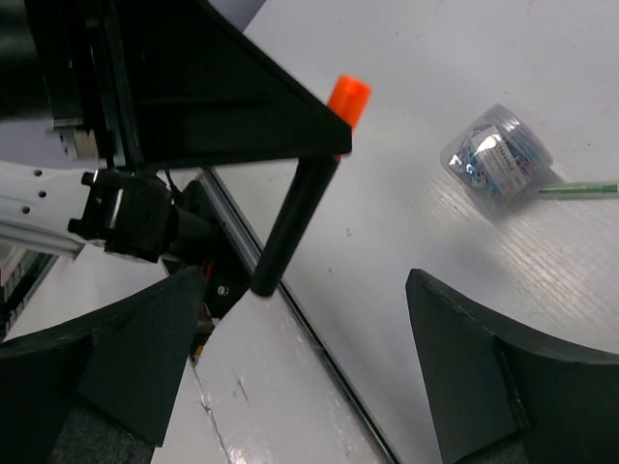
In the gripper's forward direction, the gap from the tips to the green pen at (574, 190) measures 10.8 centimetres.
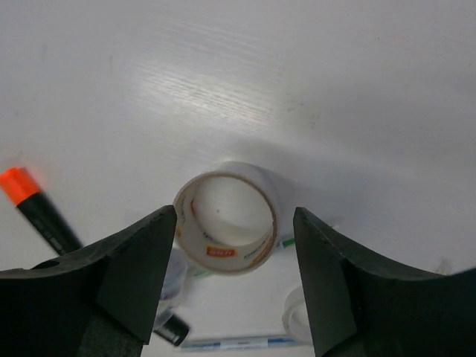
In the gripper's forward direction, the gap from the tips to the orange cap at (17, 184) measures 8.9 centimetres.
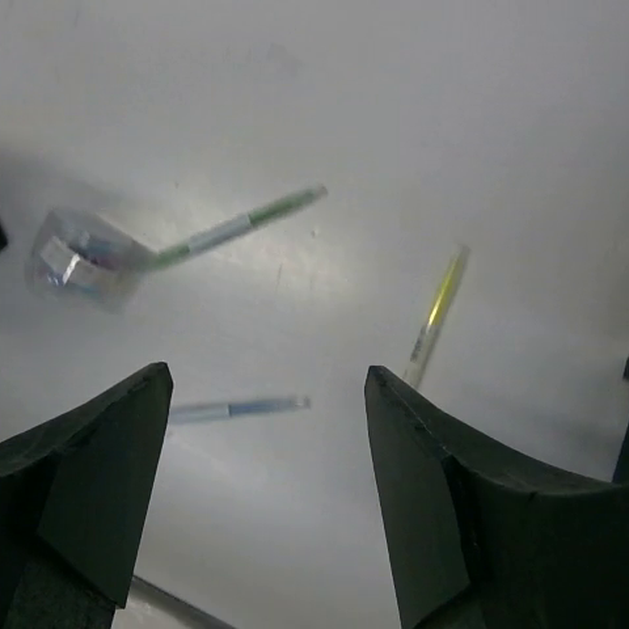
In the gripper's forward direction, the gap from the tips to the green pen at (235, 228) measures 19.2 centimetres.
